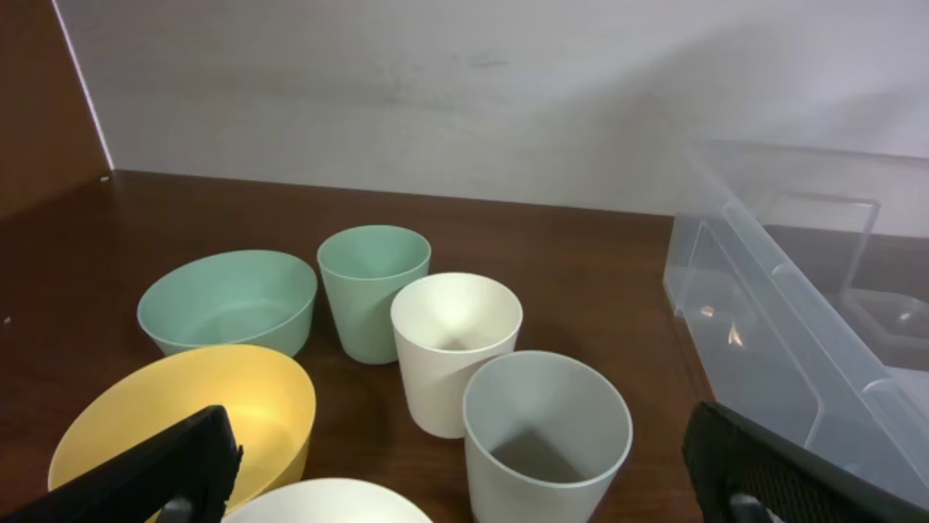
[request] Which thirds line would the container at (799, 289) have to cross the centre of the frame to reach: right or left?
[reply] left
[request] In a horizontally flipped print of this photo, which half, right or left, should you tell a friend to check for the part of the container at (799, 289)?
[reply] left
